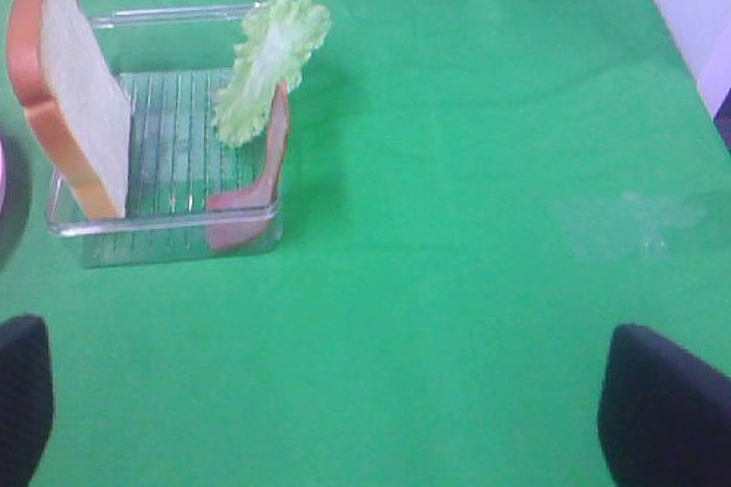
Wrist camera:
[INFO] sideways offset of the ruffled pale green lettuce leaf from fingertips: Left 21 millimeters
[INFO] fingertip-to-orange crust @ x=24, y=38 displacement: Left 152 millimeters, up 6 millimeters and forward 283 millimeters
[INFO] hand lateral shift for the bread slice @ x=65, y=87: Left 141 millimeters
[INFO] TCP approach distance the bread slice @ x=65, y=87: 301 millimeters
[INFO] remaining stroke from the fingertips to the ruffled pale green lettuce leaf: 392 millimeters
